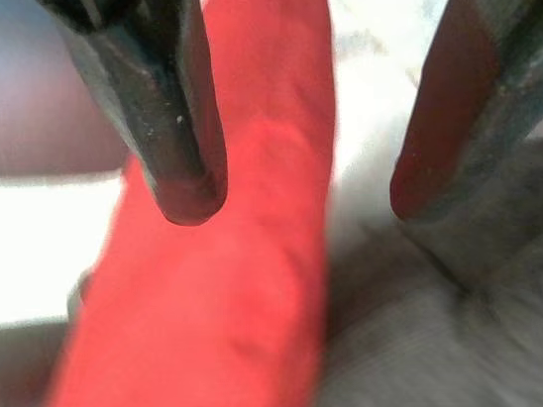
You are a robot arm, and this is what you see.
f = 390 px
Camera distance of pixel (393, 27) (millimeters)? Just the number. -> 676
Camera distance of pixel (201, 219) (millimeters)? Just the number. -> 108
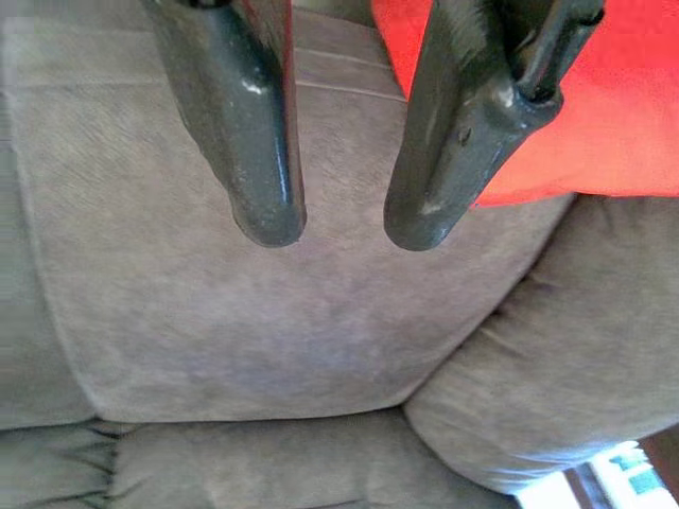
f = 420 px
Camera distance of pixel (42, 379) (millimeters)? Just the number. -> 473
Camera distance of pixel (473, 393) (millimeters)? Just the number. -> 560
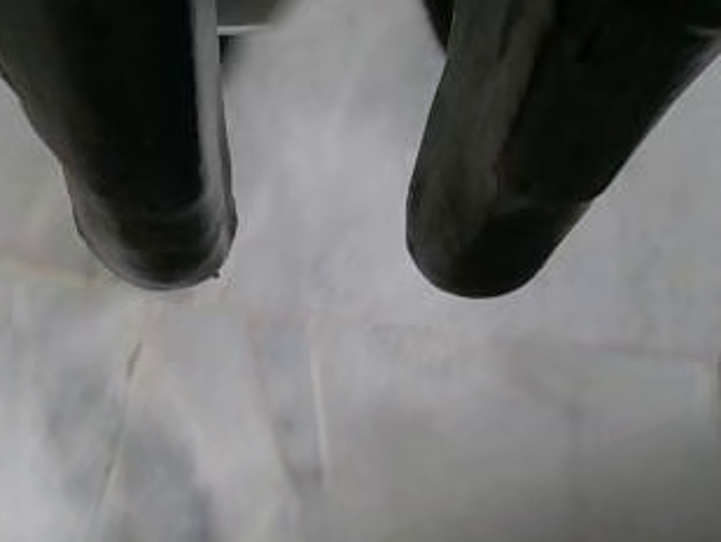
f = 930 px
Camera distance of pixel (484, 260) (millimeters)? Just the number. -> 92
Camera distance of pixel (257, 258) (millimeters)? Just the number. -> 633
